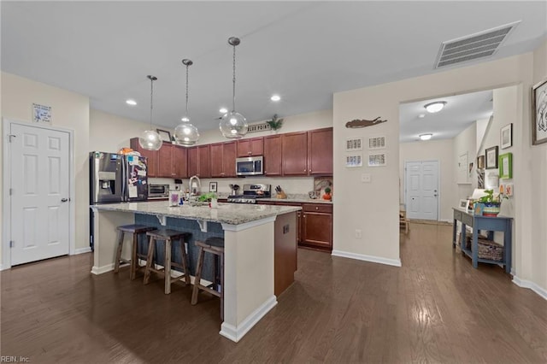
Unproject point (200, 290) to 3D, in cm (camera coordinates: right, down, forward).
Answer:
(-80, 118, 244)

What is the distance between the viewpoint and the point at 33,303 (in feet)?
7.19

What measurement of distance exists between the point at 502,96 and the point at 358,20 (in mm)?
2681

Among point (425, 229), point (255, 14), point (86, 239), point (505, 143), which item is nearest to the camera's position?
point (255, 14)

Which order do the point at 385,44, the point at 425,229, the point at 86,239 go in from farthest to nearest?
the point at 425,229 > the point at 86,239 > the point at 385,44

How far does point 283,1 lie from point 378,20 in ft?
3.01

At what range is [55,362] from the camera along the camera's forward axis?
1.48m

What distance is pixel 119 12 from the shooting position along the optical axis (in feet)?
6.43

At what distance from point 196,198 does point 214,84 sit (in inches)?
68.8

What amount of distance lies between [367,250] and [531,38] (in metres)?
3.07

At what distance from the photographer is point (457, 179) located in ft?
21.2

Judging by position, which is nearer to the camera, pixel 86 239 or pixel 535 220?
pixel 535 220

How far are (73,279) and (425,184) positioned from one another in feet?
28.6

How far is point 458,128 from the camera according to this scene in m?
5.80

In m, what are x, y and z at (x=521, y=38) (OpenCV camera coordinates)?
(2.59, -1.50, 2.33)

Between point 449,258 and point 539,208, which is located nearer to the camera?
point 539,208

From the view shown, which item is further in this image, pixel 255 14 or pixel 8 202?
pixel 8 202

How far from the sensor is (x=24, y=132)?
3.27 m

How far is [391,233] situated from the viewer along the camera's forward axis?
330 cm

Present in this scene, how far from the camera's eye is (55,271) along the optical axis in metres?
3.01

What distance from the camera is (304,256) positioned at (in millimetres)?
3658

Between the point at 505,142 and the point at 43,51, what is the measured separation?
230 inches

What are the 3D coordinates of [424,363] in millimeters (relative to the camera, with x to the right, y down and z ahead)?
(998, 1201, 1479)
